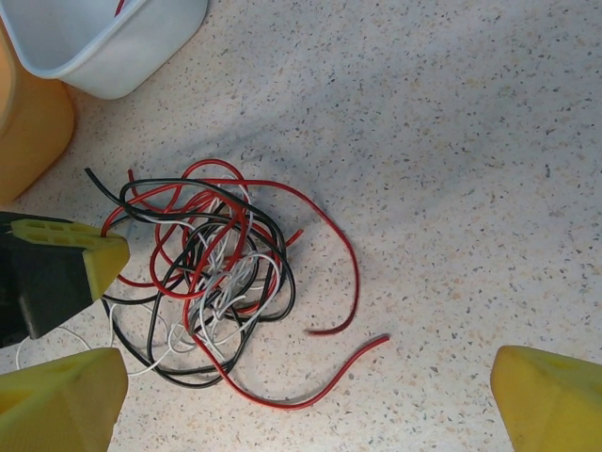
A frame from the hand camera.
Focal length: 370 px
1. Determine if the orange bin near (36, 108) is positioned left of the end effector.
yep
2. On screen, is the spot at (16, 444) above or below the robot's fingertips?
below
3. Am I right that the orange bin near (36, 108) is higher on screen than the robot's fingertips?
yep
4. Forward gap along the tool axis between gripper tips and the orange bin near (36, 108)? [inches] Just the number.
9.8
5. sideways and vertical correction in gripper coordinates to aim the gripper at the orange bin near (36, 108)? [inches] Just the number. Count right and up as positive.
(-8.9, 1.1)
